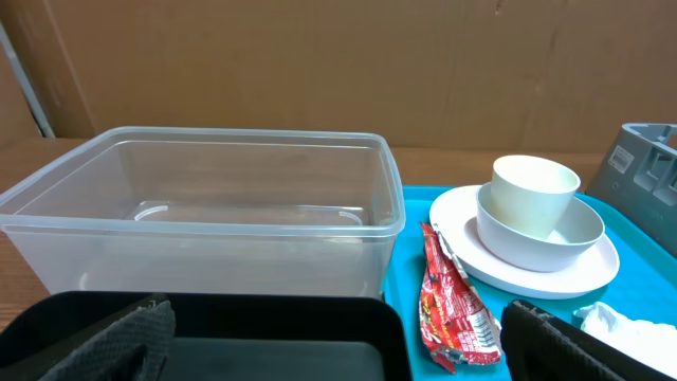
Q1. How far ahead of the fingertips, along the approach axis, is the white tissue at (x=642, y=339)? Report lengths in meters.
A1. 0.101 metres

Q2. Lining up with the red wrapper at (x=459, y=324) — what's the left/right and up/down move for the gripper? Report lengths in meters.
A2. 0.098 metres to the right / 0.147 metres down

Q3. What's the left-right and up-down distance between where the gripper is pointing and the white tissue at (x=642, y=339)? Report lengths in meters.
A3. 0.216 metres to the right / 0.128 metres down

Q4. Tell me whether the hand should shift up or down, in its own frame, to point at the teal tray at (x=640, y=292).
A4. down

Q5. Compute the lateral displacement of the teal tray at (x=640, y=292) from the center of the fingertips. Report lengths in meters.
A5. 0.290 metres to the right

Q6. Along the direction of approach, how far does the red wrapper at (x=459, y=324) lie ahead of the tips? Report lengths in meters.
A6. 0.132 metres

